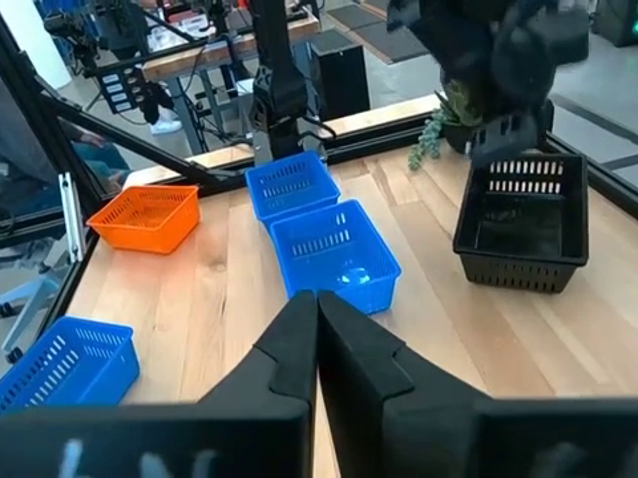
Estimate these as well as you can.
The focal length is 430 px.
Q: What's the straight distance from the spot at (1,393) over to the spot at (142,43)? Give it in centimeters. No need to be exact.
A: Approx. 194 centimeters.
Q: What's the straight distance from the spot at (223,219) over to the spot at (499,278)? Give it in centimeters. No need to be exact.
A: Approx. 41 centimeters.
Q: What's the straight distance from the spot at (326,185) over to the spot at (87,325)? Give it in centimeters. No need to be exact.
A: Approx. 36 centimeters.
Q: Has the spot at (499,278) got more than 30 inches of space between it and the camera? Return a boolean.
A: False
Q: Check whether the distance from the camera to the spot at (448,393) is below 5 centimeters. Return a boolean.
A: False
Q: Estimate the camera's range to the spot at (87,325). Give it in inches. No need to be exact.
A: Approx. 18 inches.
